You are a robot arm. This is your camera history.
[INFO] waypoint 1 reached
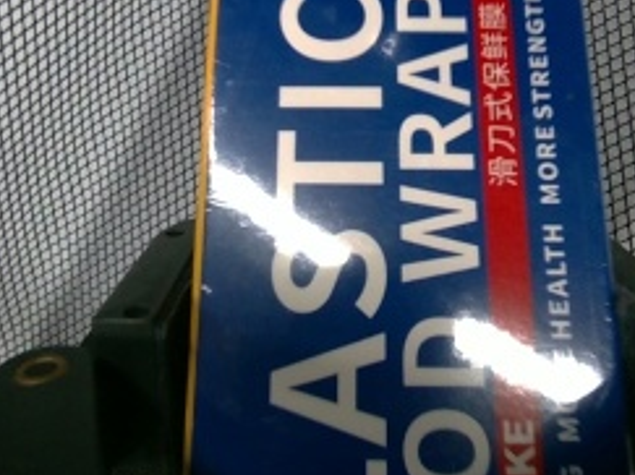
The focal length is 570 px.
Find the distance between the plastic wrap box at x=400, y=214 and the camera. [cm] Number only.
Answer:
6.4
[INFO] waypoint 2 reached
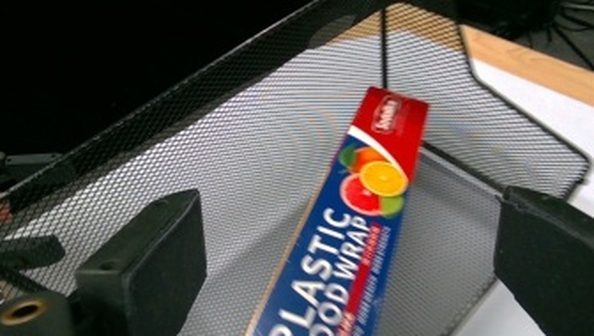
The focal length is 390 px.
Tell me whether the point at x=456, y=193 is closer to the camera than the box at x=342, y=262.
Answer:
Nope.
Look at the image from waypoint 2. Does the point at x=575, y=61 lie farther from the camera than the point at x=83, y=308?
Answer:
Yep.
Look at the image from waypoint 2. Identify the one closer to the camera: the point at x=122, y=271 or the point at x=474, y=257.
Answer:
point at x=122, y=271
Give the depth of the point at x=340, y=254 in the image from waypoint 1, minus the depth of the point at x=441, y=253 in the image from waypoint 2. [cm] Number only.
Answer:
-21.9
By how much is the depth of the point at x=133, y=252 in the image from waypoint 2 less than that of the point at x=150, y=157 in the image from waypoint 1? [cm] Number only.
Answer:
13.2
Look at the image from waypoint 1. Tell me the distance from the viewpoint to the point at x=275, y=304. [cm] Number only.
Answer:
6.3
